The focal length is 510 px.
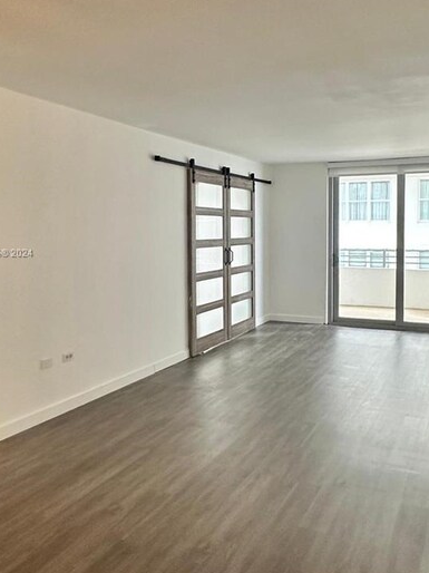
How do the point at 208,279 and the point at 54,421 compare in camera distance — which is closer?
the point at 54,421

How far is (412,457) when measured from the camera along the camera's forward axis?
3.45 metres

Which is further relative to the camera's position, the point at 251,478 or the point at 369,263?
the point at 369,263

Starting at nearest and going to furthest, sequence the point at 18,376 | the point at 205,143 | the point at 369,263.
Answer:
the point at 18,376 → the point at 205,143 → the point at 369,263

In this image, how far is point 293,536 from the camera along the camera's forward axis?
2.66m

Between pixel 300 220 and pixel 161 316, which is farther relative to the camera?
pixel 300 220

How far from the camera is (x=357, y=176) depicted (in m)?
7.89

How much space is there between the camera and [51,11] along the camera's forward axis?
7.87 ft

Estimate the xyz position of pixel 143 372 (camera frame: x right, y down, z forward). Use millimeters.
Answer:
(-737, 894, 5483)

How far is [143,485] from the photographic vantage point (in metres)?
3.23

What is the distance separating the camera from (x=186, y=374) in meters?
5.64

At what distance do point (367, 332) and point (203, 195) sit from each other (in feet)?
10.7

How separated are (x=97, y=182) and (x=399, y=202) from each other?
483 cm

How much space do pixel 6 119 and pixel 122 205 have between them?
147 cm

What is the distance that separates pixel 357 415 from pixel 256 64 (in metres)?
2.88

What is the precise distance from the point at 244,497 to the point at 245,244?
16.5ft

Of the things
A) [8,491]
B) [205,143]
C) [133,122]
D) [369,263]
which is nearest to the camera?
[8,491]

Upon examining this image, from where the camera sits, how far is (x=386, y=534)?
2643mm

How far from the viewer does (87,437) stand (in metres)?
3.97

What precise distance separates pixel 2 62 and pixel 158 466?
2.76 metres

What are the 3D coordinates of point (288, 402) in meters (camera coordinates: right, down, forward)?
(0.67, 1.04, 4.64)

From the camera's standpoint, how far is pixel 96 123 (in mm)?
4678

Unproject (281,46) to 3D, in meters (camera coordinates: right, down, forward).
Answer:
(0.38, -1.35, 2.77)
